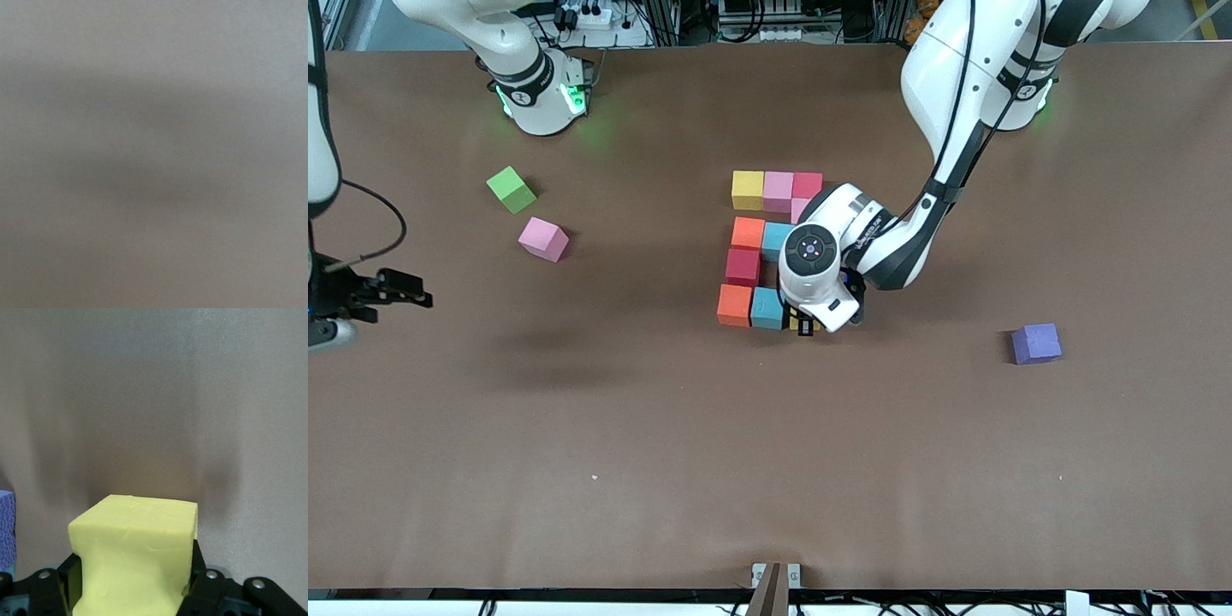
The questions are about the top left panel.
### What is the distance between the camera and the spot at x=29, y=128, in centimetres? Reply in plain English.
The spot at x=29, y=128 appears at a camera distance of 46.3 cm.

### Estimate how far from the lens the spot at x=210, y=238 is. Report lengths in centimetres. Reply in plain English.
The spot at x=210, y=238 is at a depth of 44.6 cm.

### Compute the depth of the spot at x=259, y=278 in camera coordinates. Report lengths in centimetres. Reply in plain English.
The spot at x=259, y=278 lies at roughly 44.4 cm from the camera.

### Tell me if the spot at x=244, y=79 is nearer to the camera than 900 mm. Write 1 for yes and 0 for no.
1

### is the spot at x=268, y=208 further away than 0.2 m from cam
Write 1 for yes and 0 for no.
1

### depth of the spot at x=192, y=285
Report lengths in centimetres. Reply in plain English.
In camera coordinates, the spot at x=192, y=285 has a depth of 45.9 cm.

